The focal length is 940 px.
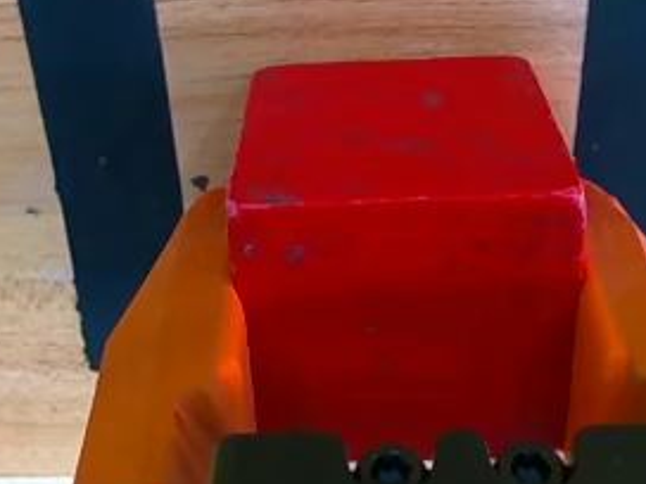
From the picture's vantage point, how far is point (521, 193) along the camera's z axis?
0.101m

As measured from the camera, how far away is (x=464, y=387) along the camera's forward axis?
115 mm

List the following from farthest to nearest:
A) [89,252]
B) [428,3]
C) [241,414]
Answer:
[89,252] > [428,3] > [241,414]

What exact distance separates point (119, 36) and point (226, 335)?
5.5 cm

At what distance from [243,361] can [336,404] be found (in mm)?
15

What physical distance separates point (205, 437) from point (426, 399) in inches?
1.22

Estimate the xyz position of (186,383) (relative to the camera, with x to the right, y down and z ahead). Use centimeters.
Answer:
(-1.4, 1.4, 9.8)

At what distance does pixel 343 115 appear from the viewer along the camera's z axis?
0.120 meters

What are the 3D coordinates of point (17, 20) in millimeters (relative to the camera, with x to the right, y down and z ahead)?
(-44, -32, 135)

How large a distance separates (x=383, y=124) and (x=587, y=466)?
0.056 m

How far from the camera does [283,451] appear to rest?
0.078 metres

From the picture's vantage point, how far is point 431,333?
0.364ft

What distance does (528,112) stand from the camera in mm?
117

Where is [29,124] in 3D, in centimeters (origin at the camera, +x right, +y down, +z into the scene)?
(-4.5, -1.8, 14.4)

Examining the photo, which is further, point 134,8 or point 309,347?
point 134,8

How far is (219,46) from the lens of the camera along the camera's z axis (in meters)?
0.136

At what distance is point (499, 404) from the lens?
11.6 centimetres

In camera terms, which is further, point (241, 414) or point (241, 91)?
point (241, 91)

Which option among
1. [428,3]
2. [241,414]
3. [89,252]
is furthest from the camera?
[89,252]

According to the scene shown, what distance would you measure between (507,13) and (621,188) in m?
0.036

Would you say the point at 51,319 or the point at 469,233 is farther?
the point at 51,319

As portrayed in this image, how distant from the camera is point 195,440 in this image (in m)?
0.095

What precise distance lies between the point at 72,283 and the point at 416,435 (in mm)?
71
